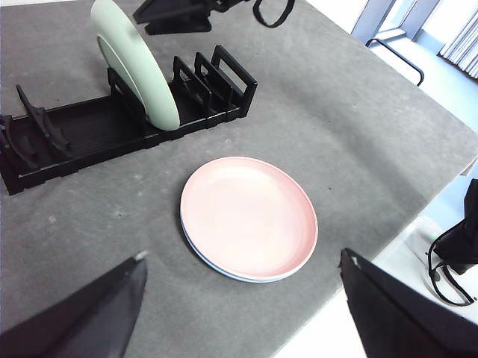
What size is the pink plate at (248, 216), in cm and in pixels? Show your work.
Real size ≈ 20.2 cm
Opposite edges: (184, 186), (312, 250)
Size in the image = sqrt((312 - 184)^2 + (250 - 186)^2) = 143 px
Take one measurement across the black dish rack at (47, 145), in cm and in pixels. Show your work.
Real size ≈ 13.4 cm
Opposite edges: (108, 68), (136, 150)
Size in the image = sqrt((136 - 108)^2 + (150 - 68)^2) = 87 px
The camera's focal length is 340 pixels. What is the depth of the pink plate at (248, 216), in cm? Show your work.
Distance from the camera = focal length * real size / size in the image = 340 * 20.2 / 143 = 48.0 cm
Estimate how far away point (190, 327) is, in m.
0.396
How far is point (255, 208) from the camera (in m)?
0.522
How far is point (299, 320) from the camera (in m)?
0.438
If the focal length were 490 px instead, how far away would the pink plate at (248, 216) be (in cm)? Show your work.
Distance from the camera = focal length * real size / size in the image = 490 * 20.2 / 143 = 69.2 cm
